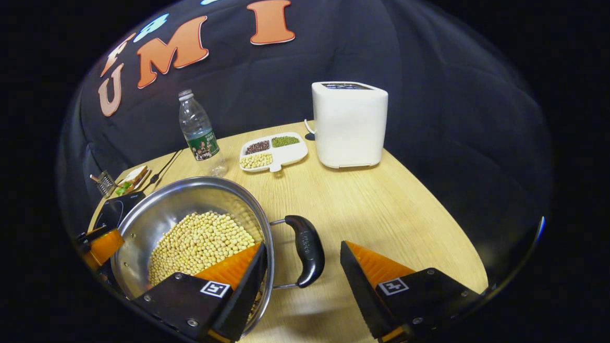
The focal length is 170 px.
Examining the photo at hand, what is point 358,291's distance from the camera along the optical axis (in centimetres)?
8.0

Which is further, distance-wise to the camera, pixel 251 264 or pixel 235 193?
pixel 235 193

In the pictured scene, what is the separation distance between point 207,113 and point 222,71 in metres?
0.20

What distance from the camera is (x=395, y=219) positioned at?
0.20m

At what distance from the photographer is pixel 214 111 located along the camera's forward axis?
54.0 centimetres

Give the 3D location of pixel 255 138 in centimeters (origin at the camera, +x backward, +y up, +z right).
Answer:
(-50.3, 12.0, -15.7)

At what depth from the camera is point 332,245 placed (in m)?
0.19

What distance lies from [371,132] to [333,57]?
49.1cm

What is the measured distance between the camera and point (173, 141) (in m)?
0.54

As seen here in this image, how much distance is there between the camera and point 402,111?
607 millimetres

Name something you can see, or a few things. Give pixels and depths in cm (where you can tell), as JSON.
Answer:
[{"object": "pot", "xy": [185, 201], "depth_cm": 22.1}, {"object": "cooktop", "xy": [115, 211]}]

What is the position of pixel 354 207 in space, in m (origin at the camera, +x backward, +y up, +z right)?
(-0.235, -0.060, 0.074)

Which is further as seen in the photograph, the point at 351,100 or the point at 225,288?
the point at 351,100

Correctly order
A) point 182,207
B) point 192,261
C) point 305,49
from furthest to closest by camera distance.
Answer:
point 305,49 > point 182,207 > point 192,261

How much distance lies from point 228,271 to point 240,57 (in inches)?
26.84

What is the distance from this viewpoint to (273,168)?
317 mm

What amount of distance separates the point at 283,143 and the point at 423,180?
66.4 cm

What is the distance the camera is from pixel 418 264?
13.6cm
